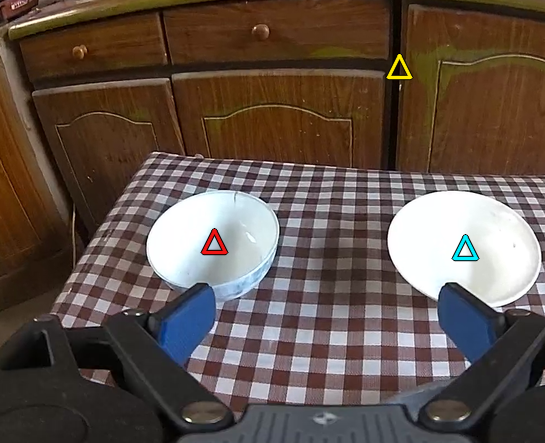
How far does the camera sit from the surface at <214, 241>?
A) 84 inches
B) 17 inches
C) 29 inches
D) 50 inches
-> B
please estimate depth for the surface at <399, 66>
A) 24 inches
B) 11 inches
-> A
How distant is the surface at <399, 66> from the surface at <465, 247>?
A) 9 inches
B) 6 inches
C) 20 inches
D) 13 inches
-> D
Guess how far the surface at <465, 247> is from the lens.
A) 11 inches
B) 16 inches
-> B
